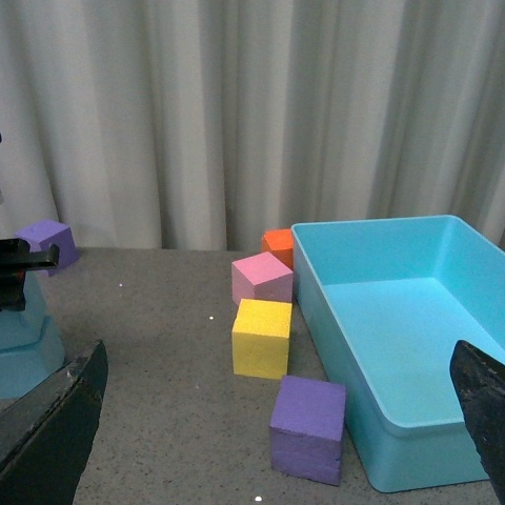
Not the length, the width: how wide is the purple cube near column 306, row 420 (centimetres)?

5.6 centimetres

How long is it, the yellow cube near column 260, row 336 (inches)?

3.2 inches

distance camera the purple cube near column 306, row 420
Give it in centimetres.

33.4 centimetres

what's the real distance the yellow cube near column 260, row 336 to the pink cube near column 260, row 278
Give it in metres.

0.106 metres

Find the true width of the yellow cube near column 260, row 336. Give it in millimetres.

56 millimetres

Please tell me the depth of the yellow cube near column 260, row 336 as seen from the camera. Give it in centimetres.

41.7 centimetres

